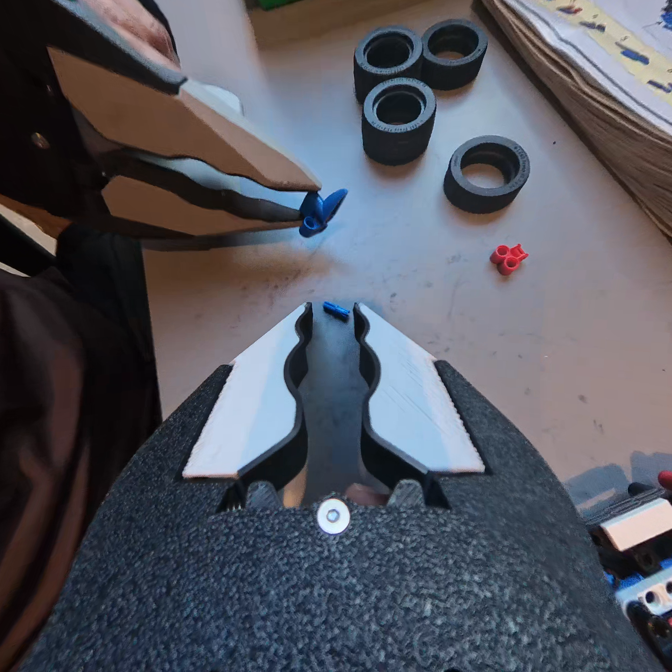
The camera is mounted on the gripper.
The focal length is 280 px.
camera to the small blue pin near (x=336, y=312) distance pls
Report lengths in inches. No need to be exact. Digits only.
6
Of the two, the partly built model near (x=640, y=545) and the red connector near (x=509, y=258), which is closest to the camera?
partly built model
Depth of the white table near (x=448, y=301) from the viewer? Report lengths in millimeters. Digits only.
156
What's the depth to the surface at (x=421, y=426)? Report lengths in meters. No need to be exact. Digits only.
0.07
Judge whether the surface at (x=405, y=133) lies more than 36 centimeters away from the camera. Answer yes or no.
No
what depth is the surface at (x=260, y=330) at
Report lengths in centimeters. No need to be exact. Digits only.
16
